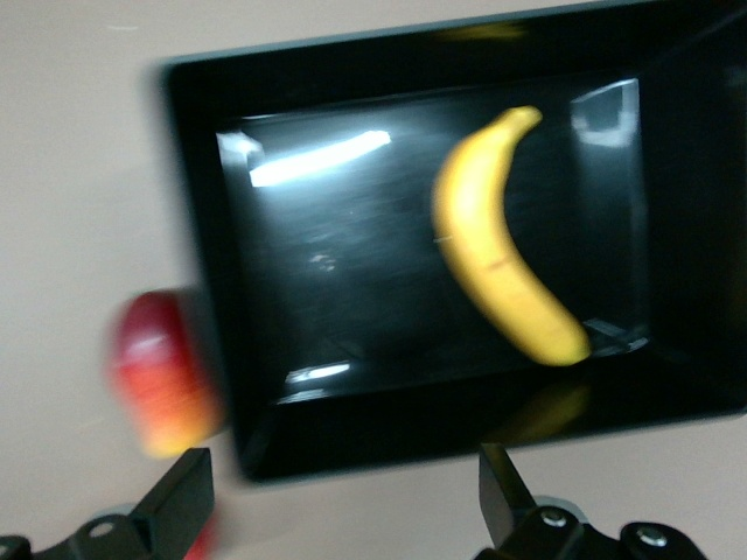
In the gripper frame, what is the left/right and up/down move toward the curved yellow banana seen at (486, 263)? Give it in cm. Round it.
Right 9 cm and up 6 cm.
After going 22 cm forward, am I still short of the curved yellow banana? True or false?
False.
